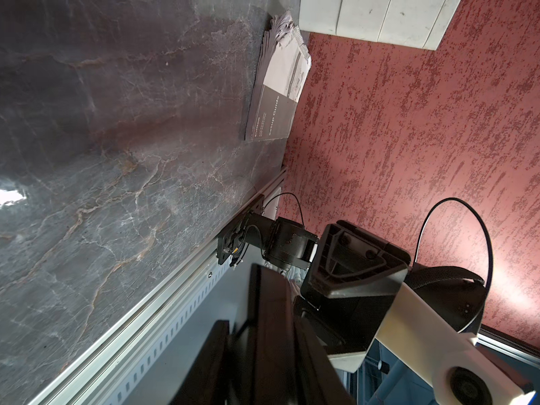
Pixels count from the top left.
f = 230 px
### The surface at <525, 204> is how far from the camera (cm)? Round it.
58

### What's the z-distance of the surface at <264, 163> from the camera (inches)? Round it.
20

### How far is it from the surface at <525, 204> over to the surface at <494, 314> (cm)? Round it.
33

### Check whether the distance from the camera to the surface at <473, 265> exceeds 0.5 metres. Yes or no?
yes

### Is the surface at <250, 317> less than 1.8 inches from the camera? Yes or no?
no

